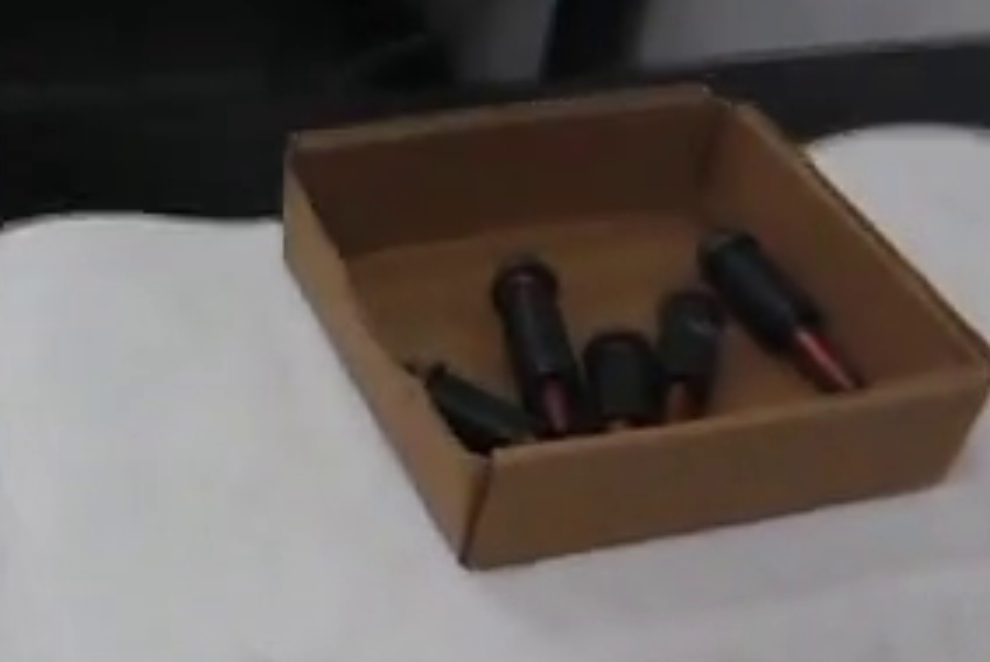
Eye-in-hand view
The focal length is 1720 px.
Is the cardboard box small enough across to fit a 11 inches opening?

yep

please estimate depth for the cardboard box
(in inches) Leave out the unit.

21.7

